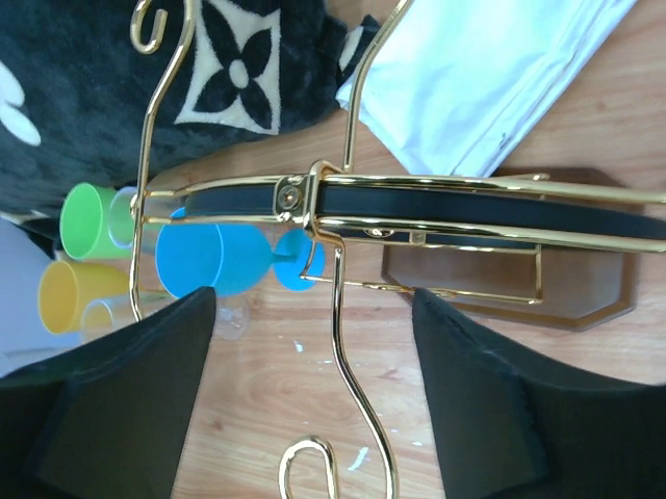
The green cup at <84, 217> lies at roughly 475 millimeters from the camera.
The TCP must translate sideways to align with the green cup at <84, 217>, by 284 millimeters to the left.
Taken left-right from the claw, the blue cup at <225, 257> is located 79 millimeters to the left.
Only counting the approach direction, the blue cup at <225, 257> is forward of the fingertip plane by 126 millimeters.
